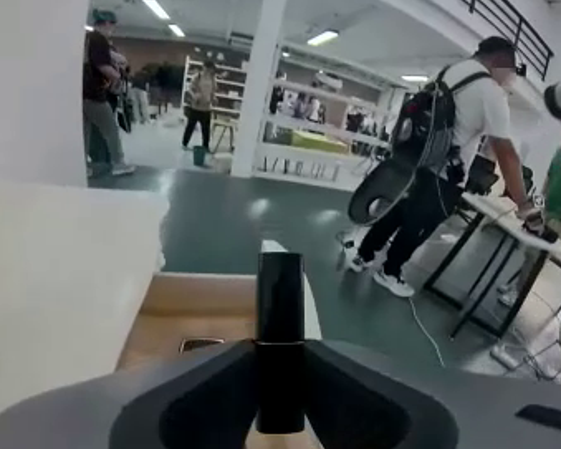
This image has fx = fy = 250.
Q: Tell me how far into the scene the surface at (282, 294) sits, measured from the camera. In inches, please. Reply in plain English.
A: The surface at (282, 294) appears at a camera distance of 4.4 inches.
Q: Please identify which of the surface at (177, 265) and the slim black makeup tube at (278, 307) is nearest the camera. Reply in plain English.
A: Weighing the surface at (177, 265) against the slim black makeup tube at (278, 307) for camera distance, the nearer is the slim black makeup tube at (278, 307).
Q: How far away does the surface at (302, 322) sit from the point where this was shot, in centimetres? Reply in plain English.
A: The surface at (302, 322) appears at a camera distance of 11.1 centimetres.
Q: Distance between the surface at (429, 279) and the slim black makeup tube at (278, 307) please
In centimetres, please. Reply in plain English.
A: The Euclidean distance from the surface at (429, 279) to the slim black makeup tube at (278, 307) measures 194.0 centimetres.
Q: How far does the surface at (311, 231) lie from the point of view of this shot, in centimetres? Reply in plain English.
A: The surface at (311, 231) appears at a camera distance of 218.1 centimetres.
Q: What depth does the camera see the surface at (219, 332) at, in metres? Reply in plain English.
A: In camera coordinates, the surface at (219, 332) has a depth of 0.365 metres.
